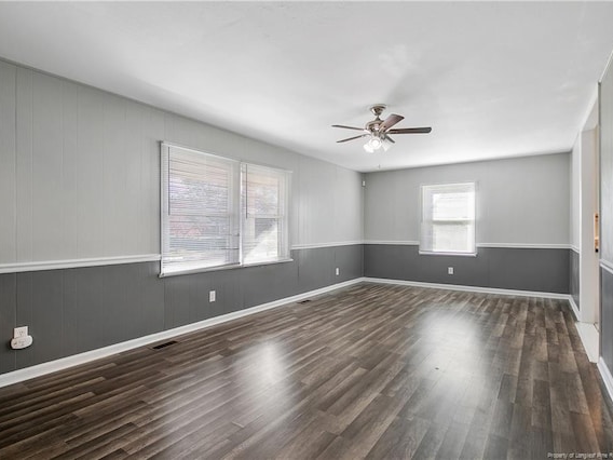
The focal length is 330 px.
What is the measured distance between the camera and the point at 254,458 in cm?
176

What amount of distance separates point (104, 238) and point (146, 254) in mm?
437

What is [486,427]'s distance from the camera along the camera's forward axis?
6.49 feet

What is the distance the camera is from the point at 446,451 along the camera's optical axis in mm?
1763

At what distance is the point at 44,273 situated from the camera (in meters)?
2.86

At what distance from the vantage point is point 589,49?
2274 millimetres

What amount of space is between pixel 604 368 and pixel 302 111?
3.65 meters

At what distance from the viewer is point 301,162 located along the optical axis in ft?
18.9

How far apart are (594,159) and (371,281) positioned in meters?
4.55

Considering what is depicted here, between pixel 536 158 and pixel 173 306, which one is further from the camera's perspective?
pixel 536 158

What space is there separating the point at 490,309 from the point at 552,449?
341 cm

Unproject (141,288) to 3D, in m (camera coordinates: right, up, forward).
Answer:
(-1.72, -0.62, 3.51)

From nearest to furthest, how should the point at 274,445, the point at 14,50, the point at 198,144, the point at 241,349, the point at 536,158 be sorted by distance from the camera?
the point at 274,445 → the point at 14,50 → the point at 241,349 → the point at 198,144 → the point at 536,158

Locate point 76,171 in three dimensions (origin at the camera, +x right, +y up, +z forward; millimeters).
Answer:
(-2084, 534, 3048)

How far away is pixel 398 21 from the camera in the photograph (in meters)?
2.02

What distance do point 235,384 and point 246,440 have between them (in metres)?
0.71

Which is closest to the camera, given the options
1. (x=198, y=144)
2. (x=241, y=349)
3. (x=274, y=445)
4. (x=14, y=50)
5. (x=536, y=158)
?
(x=274, y=445)

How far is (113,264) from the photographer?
3.29 metres

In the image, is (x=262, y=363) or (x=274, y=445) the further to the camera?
(x=262, y=363)

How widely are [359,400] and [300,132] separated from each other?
132 inches

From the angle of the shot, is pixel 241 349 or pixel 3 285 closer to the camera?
pixel 3 285

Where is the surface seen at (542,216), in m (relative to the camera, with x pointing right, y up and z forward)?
(4.20, 0.24, 5.67)

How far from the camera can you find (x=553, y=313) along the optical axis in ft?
15.0
